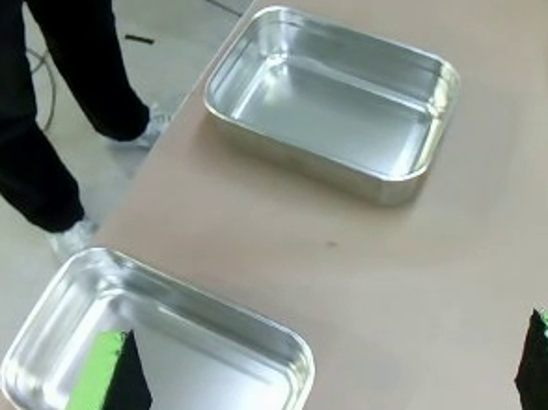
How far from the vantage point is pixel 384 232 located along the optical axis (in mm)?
515

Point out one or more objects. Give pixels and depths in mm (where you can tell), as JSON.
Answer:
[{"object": "table", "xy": [466, 263], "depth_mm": 499}, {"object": "empty steel pan", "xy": [161, 375]}]

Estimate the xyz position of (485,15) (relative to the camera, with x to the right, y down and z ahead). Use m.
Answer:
(0.207, -0.183, 0.621)

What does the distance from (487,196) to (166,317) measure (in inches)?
10.51

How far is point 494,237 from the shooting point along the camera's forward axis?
1.666ft

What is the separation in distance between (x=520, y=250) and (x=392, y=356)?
0.439ft

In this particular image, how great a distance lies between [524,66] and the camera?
1.933ft

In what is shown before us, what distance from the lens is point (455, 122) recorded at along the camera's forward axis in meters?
0.56

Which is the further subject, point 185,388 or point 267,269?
point 267,269

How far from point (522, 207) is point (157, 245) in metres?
0.29

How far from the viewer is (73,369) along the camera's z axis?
17.24 inches

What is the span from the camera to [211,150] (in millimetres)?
553

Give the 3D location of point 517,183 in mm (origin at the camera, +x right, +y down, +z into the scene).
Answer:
(199, -16, 529)

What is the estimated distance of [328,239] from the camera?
512 millimetres

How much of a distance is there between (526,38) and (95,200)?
119.0 centimetres

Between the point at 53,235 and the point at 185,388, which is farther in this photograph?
the point at 53,235

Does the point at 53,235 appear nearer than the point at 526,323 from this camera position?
No

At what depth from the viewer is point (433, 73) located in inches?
20.98
